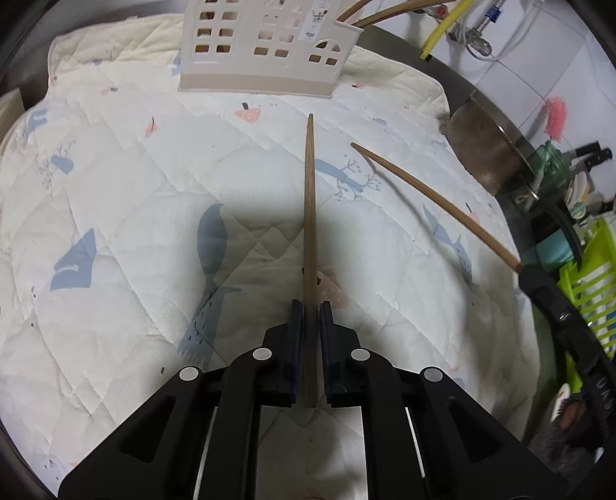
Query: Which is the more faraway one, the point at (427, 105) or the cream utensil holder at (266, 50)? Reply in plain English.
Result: Between the point at (427, 105) and the cream utensil holder at (266, 50), the greater distance from the camera belongs to the point at (427, 105).
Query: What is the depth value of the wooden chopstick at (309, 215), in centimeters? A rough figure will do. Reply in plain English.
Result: The distance from the camera to the wooden chopstick at (309, 215) is 16 centimeters.
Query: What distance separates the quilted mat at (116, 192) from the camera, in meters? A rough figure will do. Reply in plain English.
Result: The range from the camera to the quilted mat at (116, 192) is 0.12 meters.
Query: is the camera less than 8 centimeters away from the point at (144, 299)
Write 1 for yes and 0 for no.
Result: 0
